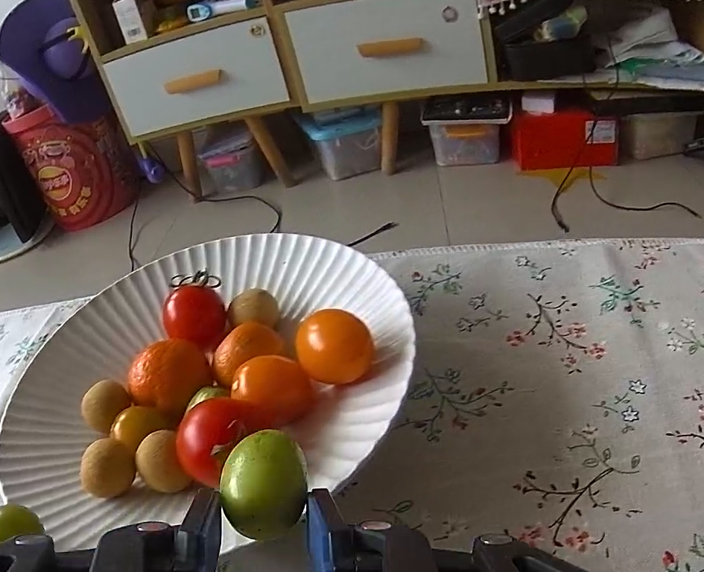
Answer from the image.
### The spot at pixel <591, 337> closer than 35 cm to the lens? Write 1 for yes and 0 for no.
1

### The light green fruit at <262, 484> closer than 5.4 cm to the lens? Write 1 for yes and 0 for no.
0

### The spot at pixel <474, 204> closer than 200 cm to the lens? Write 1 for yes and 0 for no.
1

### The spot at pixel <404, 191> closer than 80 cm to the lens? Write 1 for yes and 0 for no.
0

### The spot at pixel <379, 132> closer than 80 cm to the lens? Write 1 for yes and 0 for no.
0

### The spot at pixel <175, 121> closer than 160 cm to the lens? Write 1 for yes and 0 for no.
1

